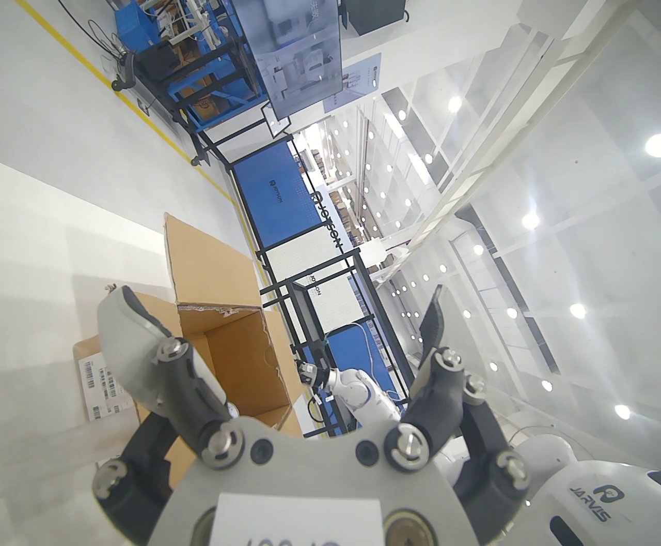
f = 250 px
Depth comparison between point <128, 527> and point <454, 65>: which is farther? point <454, 65>
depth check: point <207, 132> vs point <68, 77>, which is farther point <207, 132>
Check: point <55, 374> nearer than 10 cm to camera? no
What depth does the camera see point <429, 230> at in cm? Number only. 588
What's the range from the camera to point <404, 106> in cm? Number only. 438
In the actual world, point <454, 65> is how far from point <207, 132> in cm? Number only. 418
